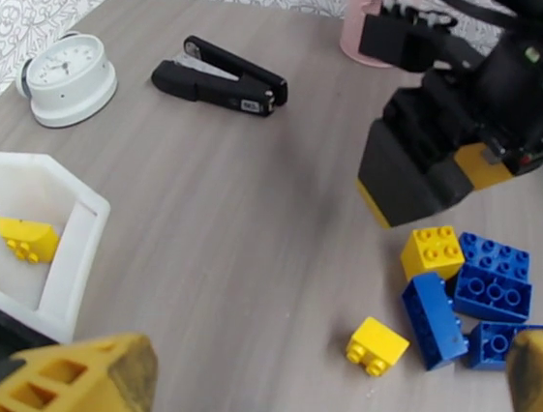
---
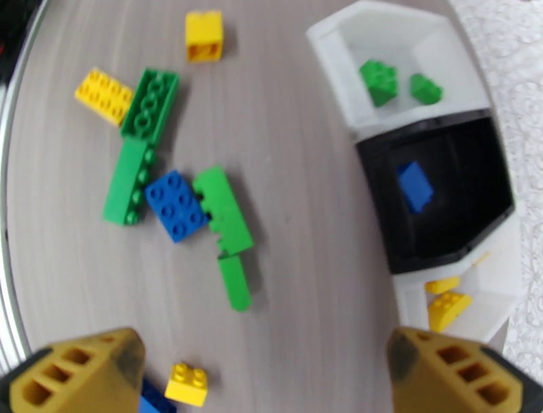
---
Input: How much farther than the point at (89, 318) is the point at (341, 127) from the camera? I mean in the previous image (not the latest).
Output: ~11.8 centimetres.
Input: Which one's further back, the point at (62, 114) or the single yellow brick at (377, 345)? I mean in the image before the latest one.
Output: The point at (62, 114).
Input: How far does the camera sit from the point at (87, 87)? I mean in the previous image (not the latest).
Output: ~38.8 centimetres.
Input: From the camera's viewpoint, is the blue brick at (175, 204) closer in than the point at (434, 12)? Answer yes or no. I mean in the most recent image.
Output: Yes.
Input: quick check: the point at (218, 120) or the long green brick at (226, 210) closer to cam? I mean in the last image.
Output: The long green brick at (226, 210).
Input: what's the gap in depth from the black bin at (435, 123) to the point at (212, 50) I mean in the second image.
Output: ~3.0 centimetres.
